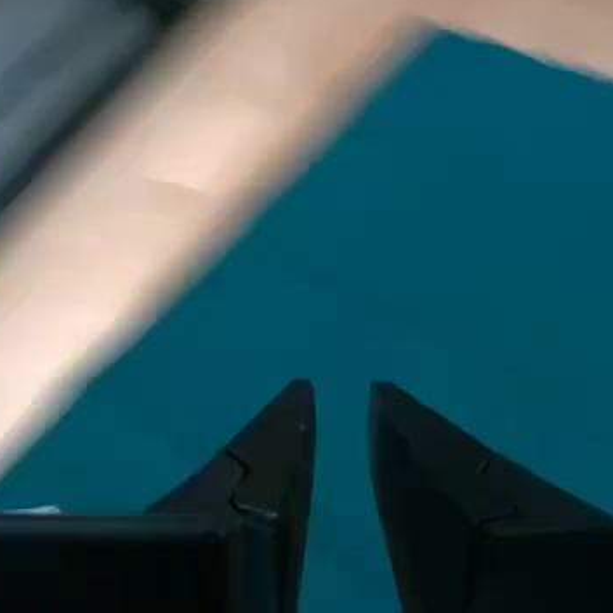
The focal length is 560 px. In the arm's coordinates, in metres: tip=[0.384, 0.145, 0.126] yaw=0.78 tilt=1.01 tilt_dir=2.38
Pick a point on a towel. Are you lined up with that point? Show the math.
Towel: pixel (488, 249)
Spot straight below the gripper: (326, 571)
Error right in the picture ≈ 0.093 m
Error up in the picture ≈ 0.160 m
Picture right, in the arm's axes = (cos(yaw), sin(yaw)) = (cos(0.78), sin(0.78)) = (0.711, 0.703)
Picture up, in the arm's axes = (-sin(yaw), cos(yaw)) = (-0.703, 0.711)
Move = error right * picture right + error up * picture up = 0.093 * (0.711, 0.703) + 0.160 * (-0.703, 0.711) = (-0.046, 0.179) m
Goal = tip + move = (0.384, 0.145) + (-0.046, 0.179) = (0.338, 0.324) m
Length of the move = sqrt((-0.046)^2 + 0.179^2) = 0.185 m
Lined up (within 0.02 m)? 0.185 >= 0.02, so no
